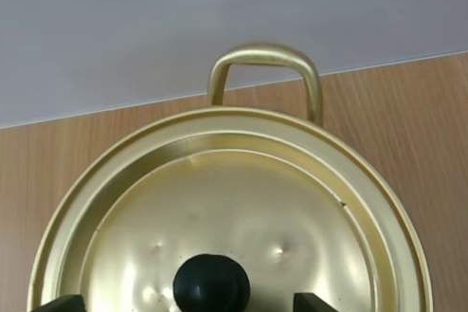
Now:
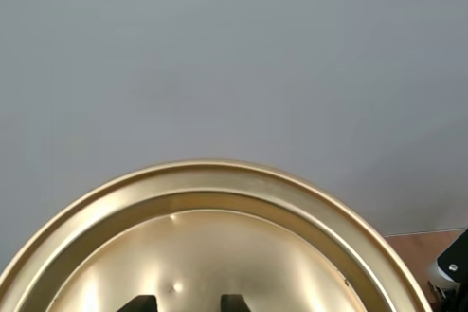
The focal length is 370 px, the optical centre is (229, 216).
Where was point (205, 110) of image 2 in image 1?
out of view
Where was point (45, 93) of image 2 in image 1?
out of view
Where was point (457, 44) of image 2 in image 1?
out of view
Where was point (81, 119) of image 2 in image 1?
out of view
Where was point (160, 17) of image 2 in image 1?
out of view
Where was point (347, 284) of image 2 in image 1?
moved
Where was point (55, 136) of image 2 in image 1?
out of view
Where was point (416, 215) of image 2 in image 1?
out of view
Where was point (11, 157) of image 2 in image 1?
out of view
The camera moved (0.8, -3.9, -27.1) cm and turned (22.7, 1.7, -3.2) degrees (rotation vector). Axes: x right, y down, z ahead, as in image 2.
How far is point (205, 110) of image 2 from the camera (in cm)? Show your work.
In image 1: out of view, so can't triangulate
Estimated depth ≈ 32.0 cm
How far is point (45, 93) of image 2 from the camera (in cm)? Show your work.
In image 1: out of view, so can't triangulate
Estimated depth ≈ 29.6 cm
